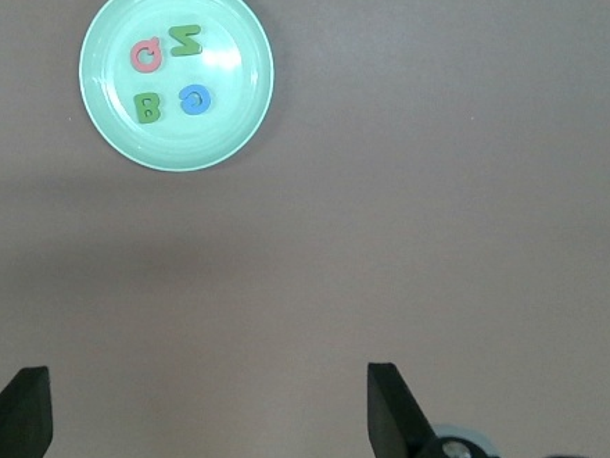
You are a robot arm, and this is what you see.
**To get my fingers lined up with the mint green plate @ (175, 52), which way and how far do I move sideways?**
Left by 0.058 m.

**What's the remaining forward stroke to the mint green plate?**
0.417 m.

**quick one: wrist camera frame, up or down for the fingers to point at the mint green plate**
Up.

